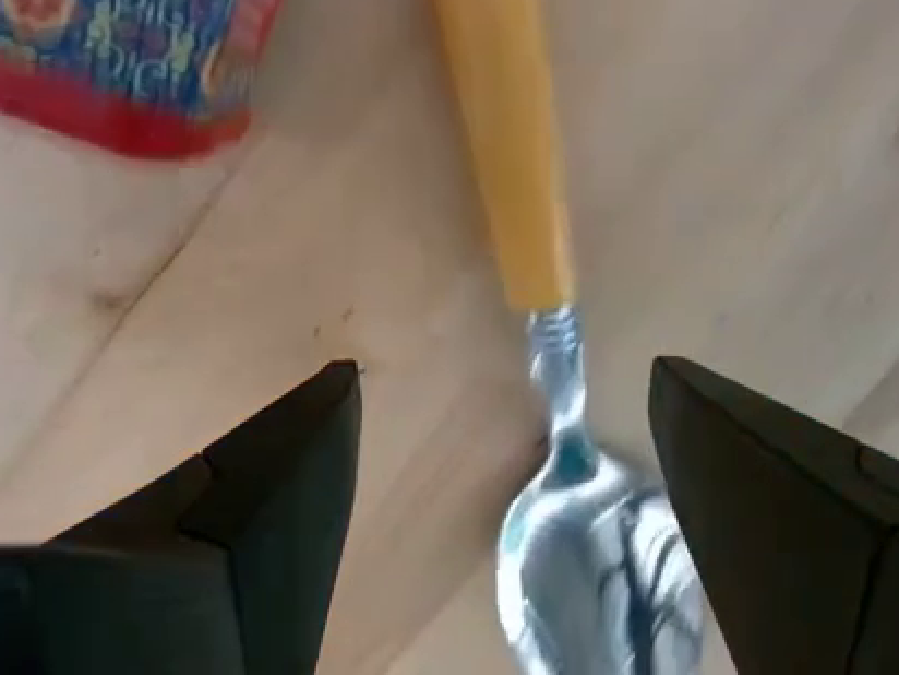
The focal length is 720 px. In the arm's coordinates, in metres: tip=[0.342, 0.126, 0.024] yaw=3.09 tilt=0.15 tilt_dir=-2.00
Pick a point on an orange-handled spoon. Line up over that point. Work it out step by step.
Orange-handled spoon: pixel (511, 217)
Going straight down, the gripper lands at: (499, 337)
Error right in the image: about 0.001 m
Error up in the image: about 0.025 m
Image right, in the arm's axes = (cos(yaw), sin(yaw)) = (cos(3.09), sin(3.09)) = (-0.999, 0.052)
Image up, in the arm's axes = (-sin(yaw), cos(yaw)) = (-0.052, -0.999)
Move = error right * image right + error up * image up = 0.001 * (-0.999, 0.052) + 0.025 * (-0.052, -0.999) = (-0.002, -0.025) m
New position = tip + move = (0.342, 0.126) + (-0.002, -0.025) = (0.340, 0.101) m
Distance to move = sqrt((-0.002)^2 + (-0.025)^2) = 0.025 m
Lined up already (within 0.02 m)? 0.025 >= 0.02, so no
